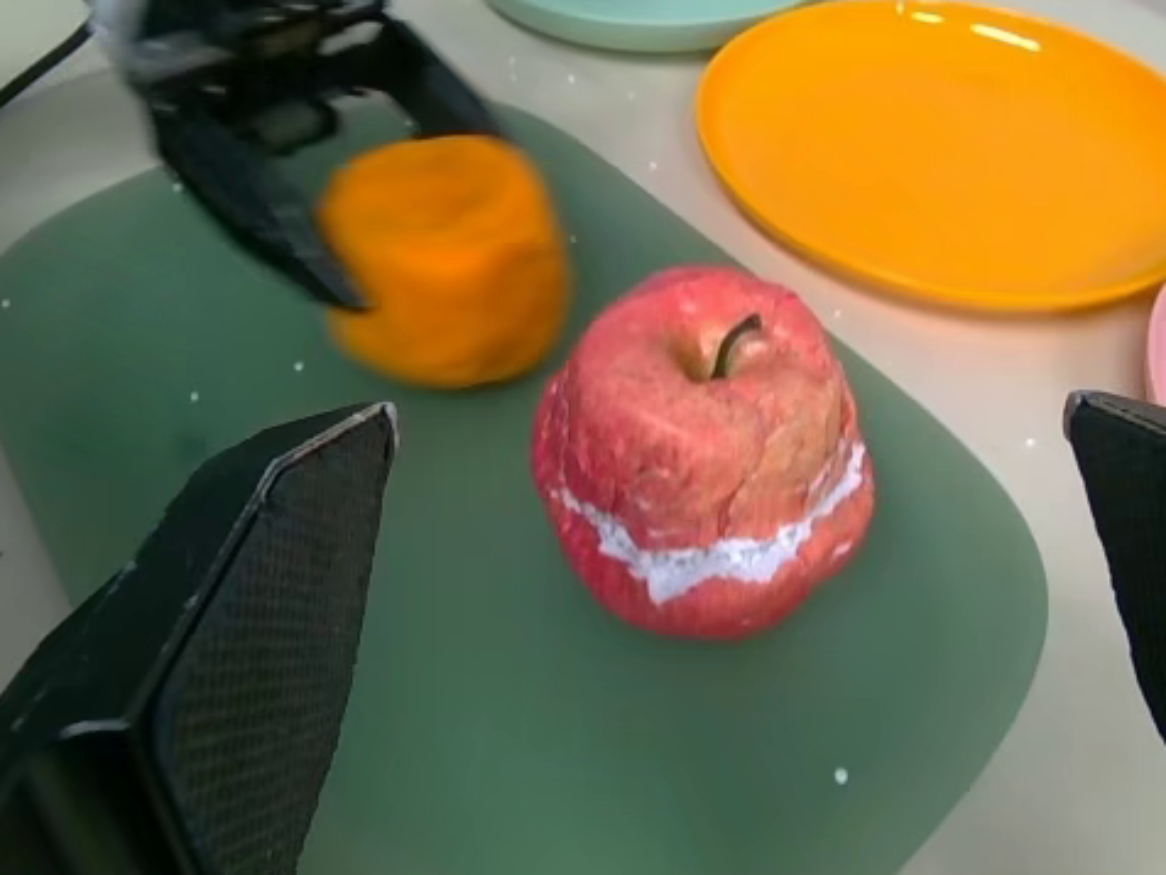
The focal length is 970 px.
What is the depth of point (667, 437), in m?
0.187
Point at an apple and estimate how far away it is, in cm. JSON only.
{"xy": [701, 471], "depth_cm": 18.7}
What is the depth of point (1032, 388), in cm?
29.2
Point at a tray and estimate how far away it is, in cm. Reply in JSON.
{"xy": [554, 778], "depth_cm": 20.6}
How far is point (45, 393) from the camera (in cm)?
27.1
